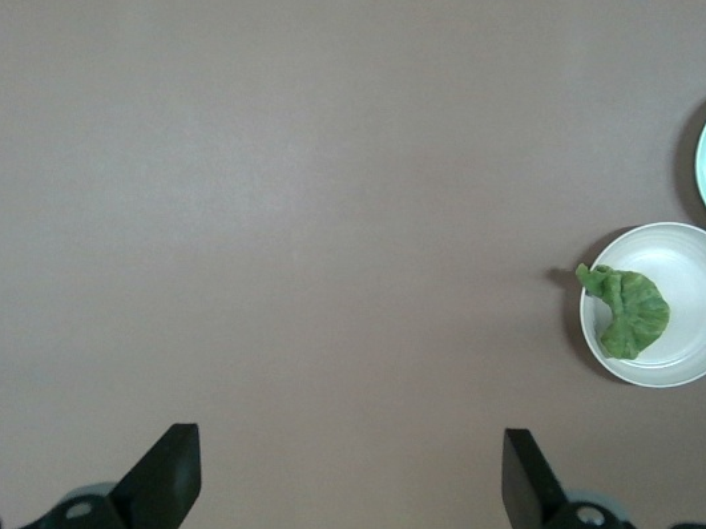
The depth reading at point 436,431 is 0.65 metres.
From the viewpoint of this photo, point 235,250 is 0.64 metres away.
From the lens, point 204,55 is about 0.62 metres away.
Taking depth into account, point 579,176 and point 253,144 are 0.39 metres apart.
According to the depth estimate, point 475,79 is 0.60 metres from the camera.
